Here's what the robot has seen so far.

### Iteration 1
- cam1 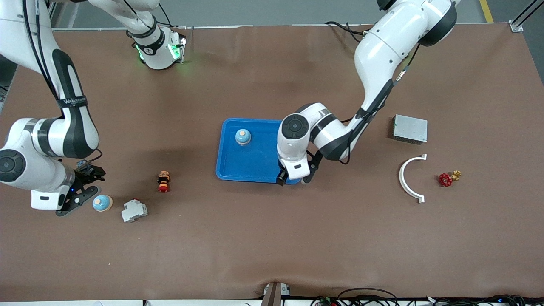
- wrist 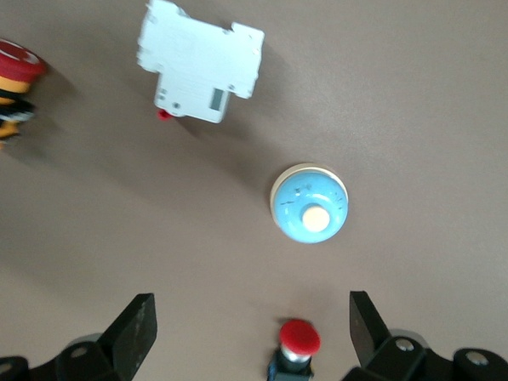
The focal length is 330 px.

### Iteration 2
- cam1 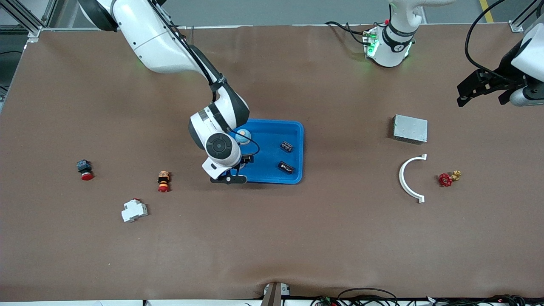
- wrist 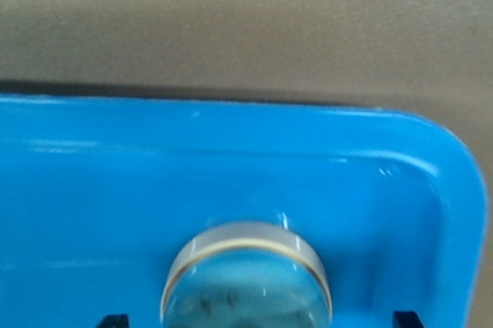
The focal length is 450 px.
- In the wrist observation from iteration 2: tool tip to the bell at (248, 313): 2.5cm
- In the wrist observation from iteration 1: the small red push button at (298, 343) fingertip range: 15.8cm
